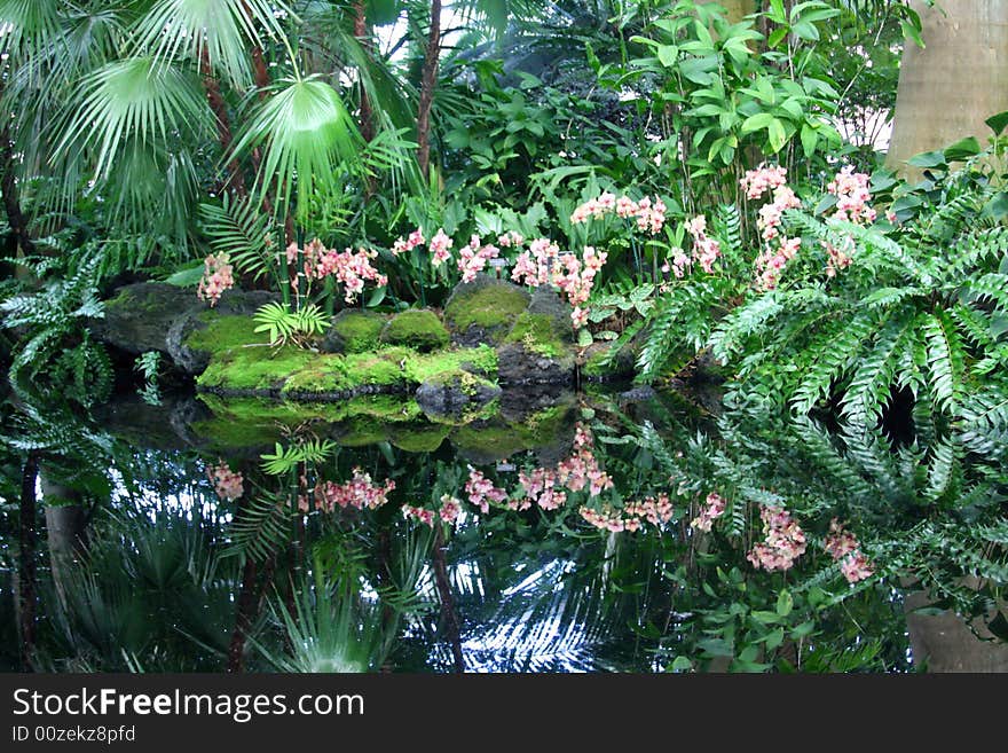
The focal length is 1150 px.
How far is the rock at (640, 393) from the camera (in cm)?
762.5
